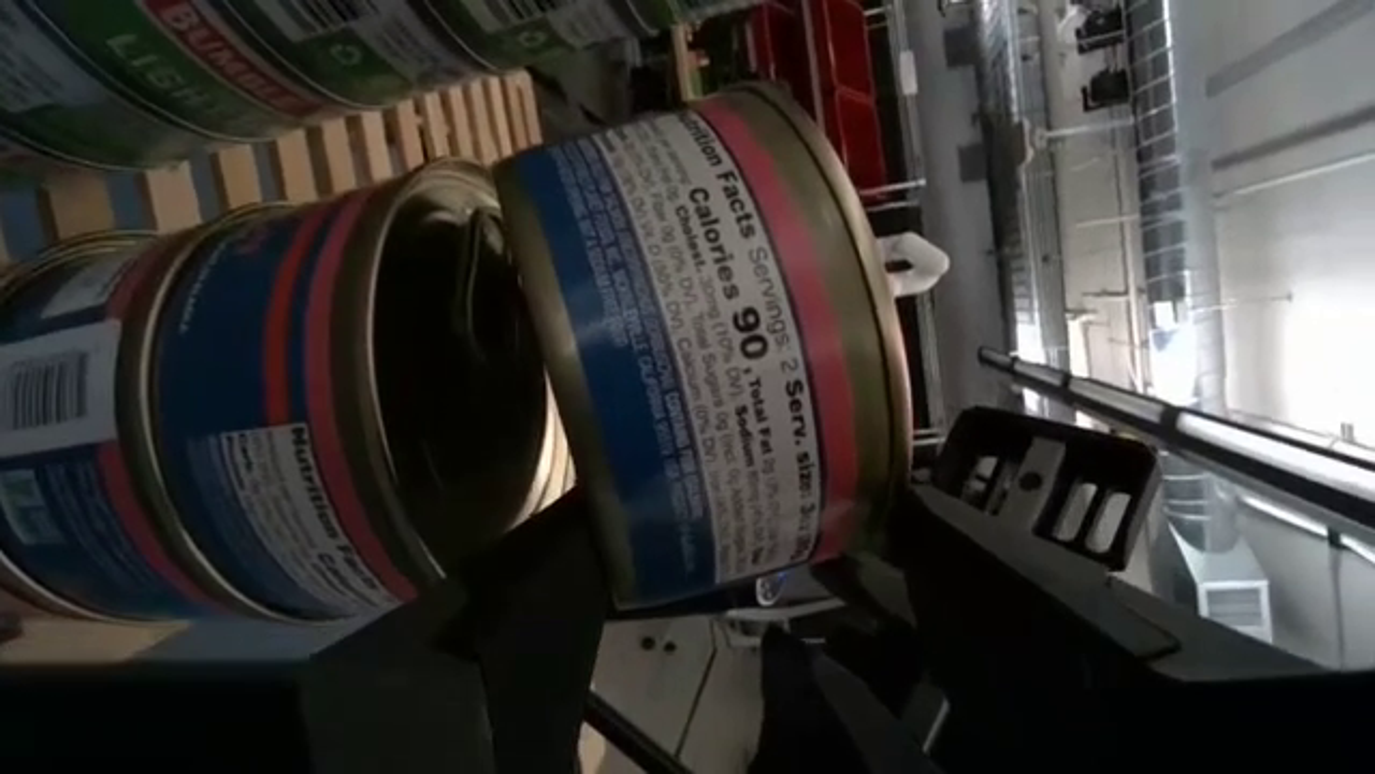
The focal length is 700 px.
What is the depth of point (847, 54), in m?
3.46
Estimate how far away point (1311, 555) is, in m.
3.12
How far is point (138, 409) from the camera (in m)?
0.10
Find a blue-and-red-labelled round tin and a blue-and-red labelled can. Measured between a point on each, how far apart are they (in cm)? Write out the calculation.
Blue-and-red-labelled round tin: at (82, 547), depth ≈ 11.1 cm
Blue-and-red labelled can: at (710, 297), depth ≈ 9.1 cm
Offset across the image ≈ 10.7 cm
Depth offset = 11.1 - 9.1 = 2.0 cm
Total distance = sqrt(offset across the image^2 + depth offset^2) = sqrt(10.7^2 + 2.0^2) = 10.9 cm
